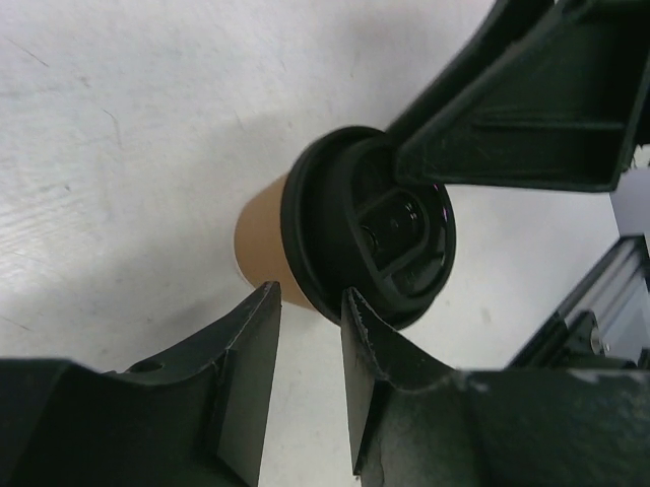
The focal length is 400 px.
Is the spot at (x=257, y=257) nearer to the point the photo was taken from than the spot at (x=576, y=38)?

no

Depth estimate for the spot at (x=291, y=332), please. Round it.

0.25m

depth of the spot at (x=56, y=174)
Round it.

0.18m

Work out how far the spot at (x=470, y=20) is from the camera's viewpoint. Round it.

0.38m

